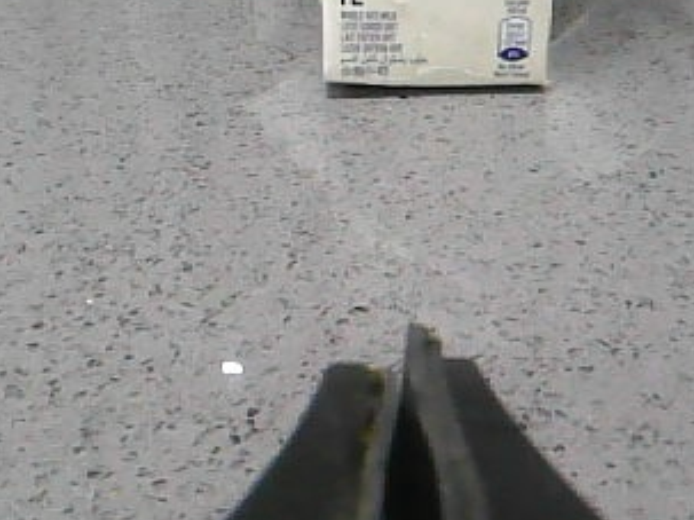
Q1. Report the point-to-point distance between the surface at column 589, row 26 and the surface at column 308, row 454.
A. 34.2cm
B. 50.4cm
A1. A. 34.2cm

Q2. I'd like the distance from the camera to the surface at column 628, row 303.
A. 57.1cm
B. 17.0cm
C. 38.1cm
D. 25.5cm
A2. D. 25.5cm

Q3. Of the surface at column 250, row 99 and the surface at column 413, row 507, which is a longer way from the camera?
A. the surface at column 413, row 507
B. the surface at column 250, row 99
A3. B. the surface at column 250, row 99

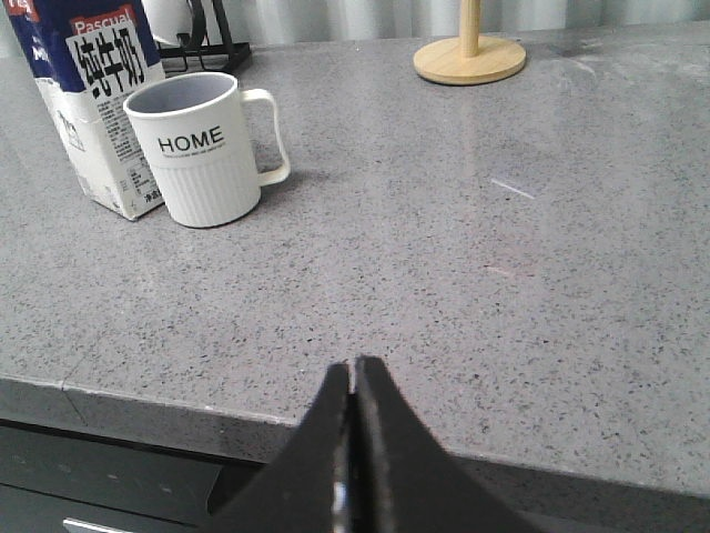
Q4. Report the point-to-point distance between the surface at column 582, row 503 and the surface at column 66, row 426.
A. 29.6cm
B. 9.2cm
C. 16.5cm
D. 53.0cm
A4. A. 29.6cm

Q5. I'd like the distance from the camera to the surface at column 66, row 426.
A. 34.2cm
B. 23.7cm
A5. A. 34.2cm

Q6. Of the surface at column 298, row 255 and the surface at column 261, row 465, which is a longer way from the camera?
A. the surface at column 261, row 465
B. the surface at column 298, row 255
A6. B. the surface at column 298, row 255

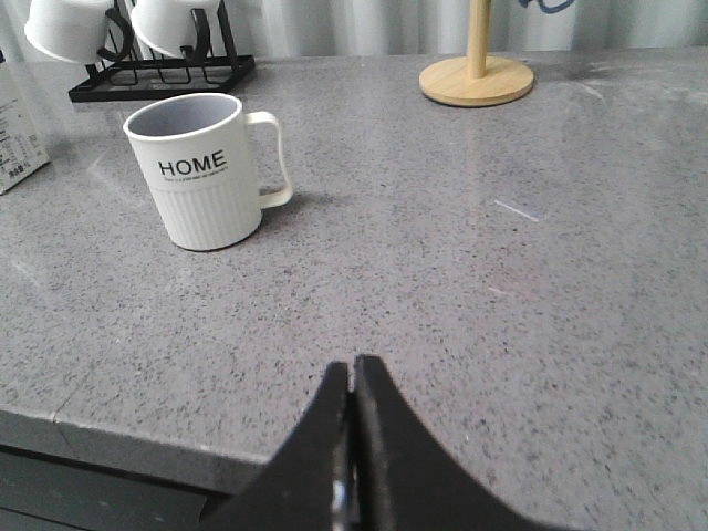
Q7. Report the point-to-point distance between the surface at column 198, row 486 and the surface at column 516, row 74.
A. 53.2cm
B. 144.5cm
C. 87.7cm
A7. A. 53.2cm

Q8. I'd like the distance from the camera to the surface at column 288, row 344.
A. 32.9cm
B. 80.8cm
C. 51.6cm
D. 126.6cm
A8. A. 32.9cm

Q9. Of the surface at column 198, row 486 and the surface at column 516, row 74, which is a longer way from the camera?
A. the surface at column 198, row 486
B. the surface at column 516, row 74
A9. B. the surface at column 516, row 74

